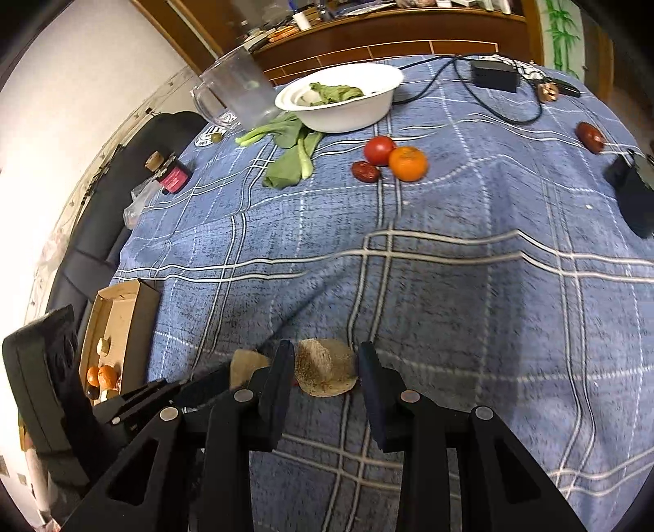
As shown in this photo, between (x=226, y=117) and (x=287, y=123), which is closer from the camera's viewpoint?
(x=287, y=123)

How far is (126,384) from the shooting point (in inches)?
8.06

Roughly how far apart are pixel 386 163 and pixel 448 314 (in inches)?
5.64

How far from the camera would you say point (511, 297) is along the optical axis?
0.382ft

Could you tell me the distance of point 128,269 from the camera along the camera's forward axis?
1.144ft

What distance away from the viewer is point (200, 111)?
305 mm

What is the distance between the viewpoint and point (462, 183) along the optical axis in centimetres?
16.3

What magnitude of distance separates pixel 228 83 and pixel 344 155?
0.716 ft

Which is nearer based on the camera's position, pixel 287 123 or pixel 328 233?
pixel 328 233

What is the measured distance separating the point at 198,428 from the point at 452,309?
14.6 cm

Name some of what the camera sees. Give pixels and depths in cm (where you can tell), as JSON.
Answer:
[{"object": "clear jug", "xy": [239, 90]}, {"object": "cardboard box", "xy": [123, 323], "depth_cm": 29.7}, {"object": "small jar", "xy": [172, 172], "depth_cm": 36.6}, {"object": "white bowl", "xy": [348, 115], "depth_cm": 21.7}]

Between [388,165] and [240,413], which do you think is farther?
[388,165]

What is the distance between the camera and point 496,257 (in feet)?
0.43

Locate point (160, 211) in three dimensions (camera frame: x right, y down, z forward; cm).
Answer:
(-31.1, -13.4, 39.3)

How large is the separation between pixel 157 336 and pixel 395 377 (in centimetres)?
28.1

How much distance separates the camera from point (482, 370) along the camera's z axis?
0.12 m

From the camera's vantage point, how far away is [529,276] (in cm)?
11.3

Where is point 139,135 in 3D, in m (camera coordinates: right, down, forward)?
(-0.931, -0.746, 0.853)
